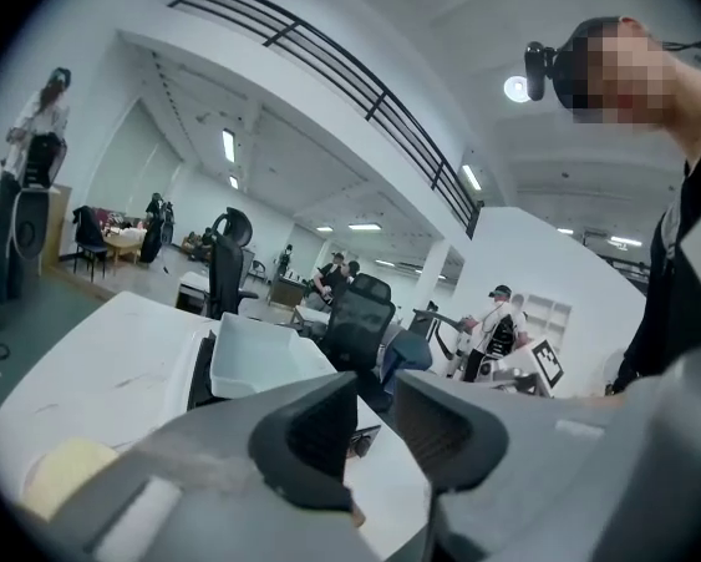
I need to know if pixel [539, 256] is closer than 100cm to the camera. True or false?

false

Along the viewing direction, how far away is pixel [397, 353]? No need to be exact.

It's about 122cm away.

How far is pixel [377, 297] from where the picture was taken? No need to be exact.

Estimated at 145cm.

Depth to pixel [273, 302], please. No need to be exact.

Somewhere near 412cm.

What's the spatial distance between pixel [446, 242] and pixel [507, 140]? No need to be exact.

My estimate is 330cm.

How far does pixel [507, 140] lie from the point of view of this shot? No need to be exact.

Looks like 286cm.

